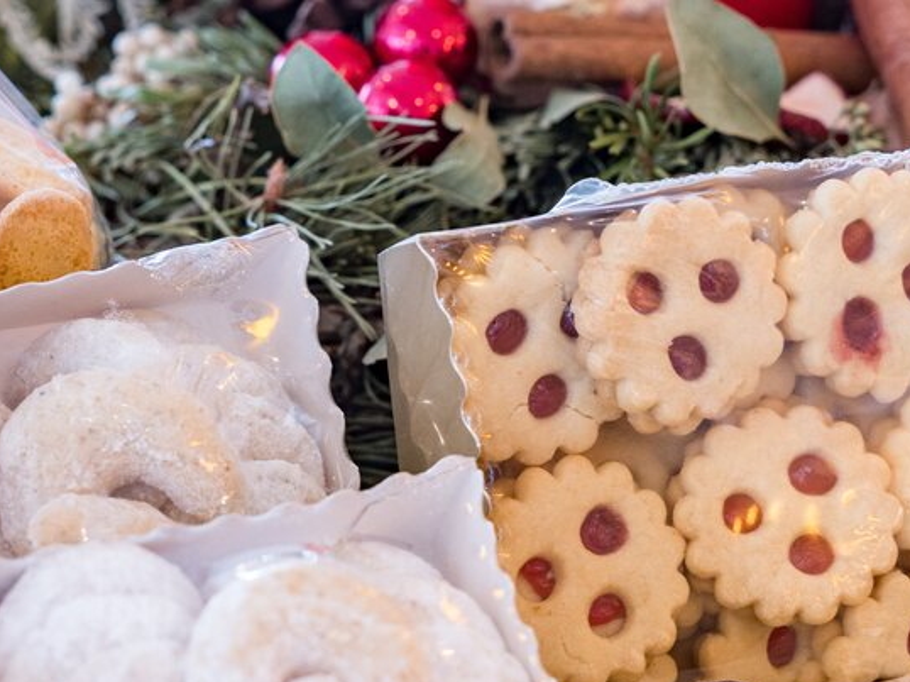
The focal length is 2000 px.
Query: Find the distance between the red christmas bauble at x=334, y=55 and the camera. Answer in a sentence.
Result: It's 57.8 cm away.
Query: Find the distance between the cinnamon stick at x=635, y=48 and the camera. Answer in a sentence.
Result: It's 58.4 cm away.
Query: Find the distance between the spot at pixel x=330, y=97 and the camera. Answer in a sentence.
Result: It's 54.1 cm away.
Query: Find the distance between the cookie at x=591, y=571 and the camera. Answer in a sentence.
Result: It's 46.1 cm away.
Query: Find the distance between the spot at pixel x=479, y=293 and the camera. Answer in a sentence.
Result: It's 45.6 cm away.
